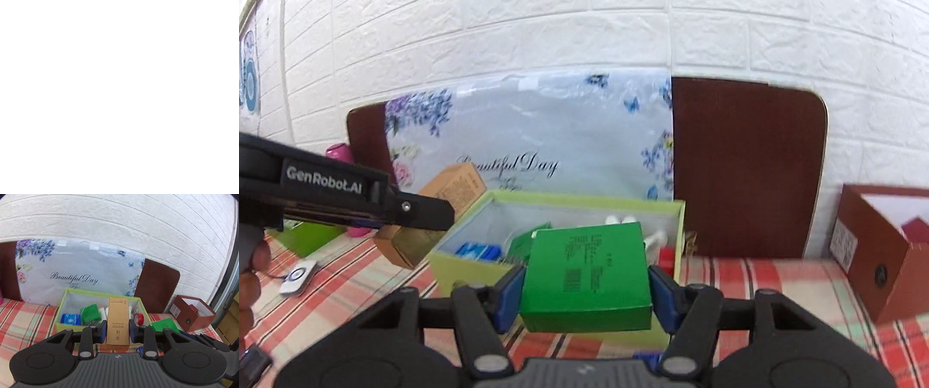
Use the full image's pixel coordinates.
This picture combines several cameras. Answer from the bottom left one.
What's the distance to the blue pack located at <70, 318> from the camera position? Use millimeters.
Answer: About 295 mm
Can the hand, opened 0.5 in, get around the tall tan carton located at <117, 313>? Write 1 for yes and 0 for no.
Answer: 0
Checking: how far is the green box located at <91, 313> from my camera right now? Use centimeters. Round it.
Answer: About 34 cm
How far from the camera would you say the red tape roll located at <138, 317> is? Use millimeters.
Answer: About 369 mm
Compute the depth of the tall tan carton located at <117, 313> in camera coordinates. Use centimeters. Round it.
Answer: About 15 cm
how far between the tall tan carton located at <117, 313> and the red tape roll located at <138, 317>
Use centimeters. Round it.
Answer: About 24 cm
